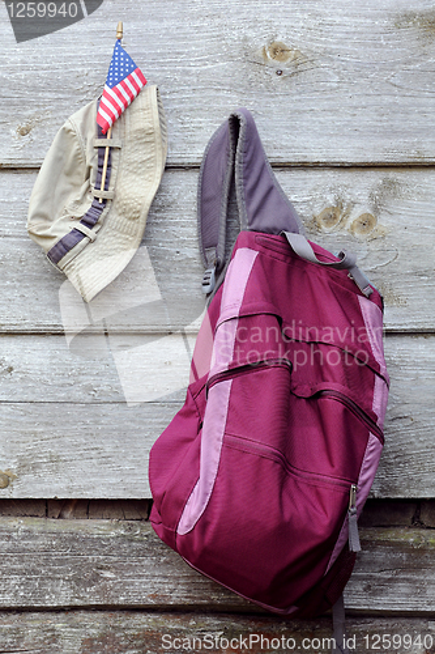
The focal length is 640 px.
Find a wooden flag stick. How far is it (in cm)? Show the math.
Pixel: (110, 130)
Opposite edges: (101, 203), (120, 21)
Apparent size = √((120 - 101)² + (203 - 21)²) = 183 px
Real size ≈ 23.0 cm
Distance from the camera = focal length × real size / apparent size = 640 × 23.0 / 183 = 80.4 cm
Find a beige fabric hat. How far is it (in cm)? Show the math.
Pixel: (80, 192)
Opposite edges: (67, 274), (148, 85)
Apparent size = √((148 - 67)² + (274 - 85)²) = 206 px
Real size ≈ 25.7 cm
Distance from the camera = focal length × real size / apparent size = 640 × 25.7 / 206 = 79.8 cm
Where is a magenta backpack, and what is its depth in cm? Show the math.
Pixel: (271, 399)
Opposite edges: (243, 109), (274, 611)
Apparent size = √((274 - 243)² + (611 - 109)²) = 503 px
Real size ≈ 55.8 cm
Distance from the camera = focal length × real size / apparent size = 640 × 55.8 / 503 = 71.0 cm
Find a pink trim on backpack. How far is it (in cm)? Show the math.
Pixel: (218, 391)
Opposite edges: (187, 533), (244, 247)
Apparent size = √((244 - 187)² + (533 - 247)²) = 292 px
Real size ≈ 31.7 cm
Distance from the camera = focal length × real size / apparent size = 640 × 31.7 / 292 = 69.5 cm
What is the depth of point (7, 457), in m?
0.814
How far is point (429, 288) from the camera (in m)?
0.821
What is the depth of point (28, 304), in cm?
82.6
